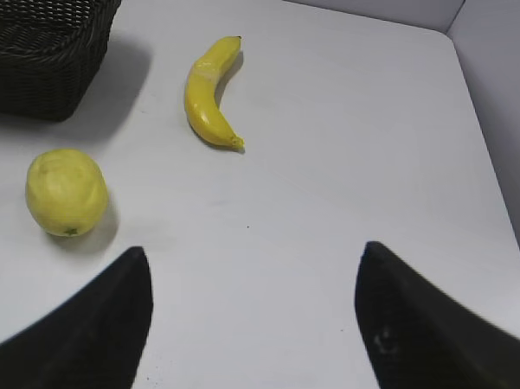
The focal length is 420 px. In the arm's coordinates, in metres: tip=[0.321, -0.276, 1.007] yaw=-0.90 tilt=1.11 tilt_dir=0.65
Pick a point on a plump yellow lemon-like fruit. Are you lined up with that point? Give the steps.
Plump yellow lemon-like fruit: at (67, 191)
Spot straight below the gripper: below the image
Gap right in the image ≈ -0.145 m
Gap up in the image ≈ 0.169 m
Image right, in the arm's axes = (cos(yaw), sin(yaw)) = (cos(-0.90), sin(-0.90)) = (0.622, -0.783)
Image up, in the arm's axes = (-sin(yaw), cos(yaw)) = (0.783, 0.622)
Move = gap right * image right + gap up * image up = -0.145 * (0.622, -0.783) + 0.169 * (0.783, 0.622) = (0.042, 0.219) m
New position = tip + move = (0.321, -0.276) + (0.042, 0.219) = (0.363, -0.057) m
Distance to move = sqrt(0.042^2 + 0.219^2) = 0.223 m
Lined up (within 0.02 m)? 0.223 >= 0.02, so no
